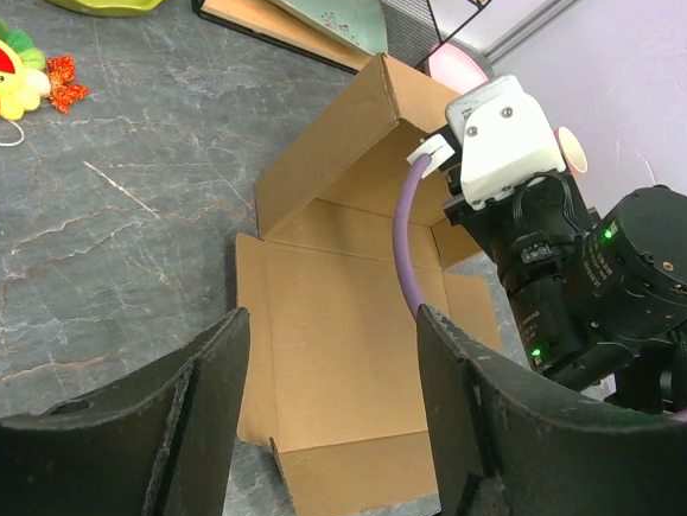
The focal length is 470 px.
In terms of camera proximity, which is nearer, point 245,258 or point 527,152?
point 527,152

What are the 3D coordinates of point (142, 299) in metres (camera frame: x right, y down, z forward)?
(-0.147, 0.030, 0.337)

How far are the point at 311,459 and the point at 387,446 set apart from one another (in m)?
0.085

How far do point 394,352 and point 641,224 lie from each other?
1.009 feet

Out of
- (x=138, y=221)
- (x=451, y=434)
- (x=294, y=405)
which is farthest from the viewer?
(x=294, y=405)

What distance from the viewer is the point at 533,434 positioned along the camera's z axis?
0.203 feet

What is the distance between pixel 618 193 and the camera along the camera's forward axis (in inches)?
31.08

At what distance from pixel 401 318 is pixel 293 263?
140 mm

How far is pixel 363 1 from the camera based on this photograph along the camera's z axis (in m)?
0.619

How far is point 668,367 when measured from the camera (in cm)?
24.1

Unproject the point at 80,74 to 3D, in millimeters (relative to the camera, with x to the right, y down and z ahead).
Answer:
(-212, -148, 367)

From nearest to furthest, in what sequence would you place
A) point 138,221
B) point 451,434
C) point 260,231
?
1. point 451,434
2. point 138,221
3. point 260,231

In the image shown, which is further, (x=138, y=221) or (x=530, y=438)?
(x=138, y=221)

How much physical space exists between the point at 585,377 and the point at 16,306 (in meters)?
0.337

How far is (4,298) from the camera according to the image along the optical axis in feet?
0.931

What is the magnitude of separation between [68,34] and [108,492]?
0.425m

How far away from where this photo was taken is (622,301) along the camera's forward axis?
211 millimetres

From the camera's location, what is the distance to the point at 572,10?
0.850 meters

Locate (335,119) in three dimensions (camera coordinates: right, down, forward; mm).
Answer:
(-6, -105, 352)

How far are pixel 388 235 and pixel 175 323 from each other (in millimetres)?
271

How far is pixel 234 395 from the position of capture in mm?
125

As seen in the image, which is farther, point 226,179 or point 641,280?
point 226,179

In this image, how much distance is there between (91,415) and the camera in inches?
2.55
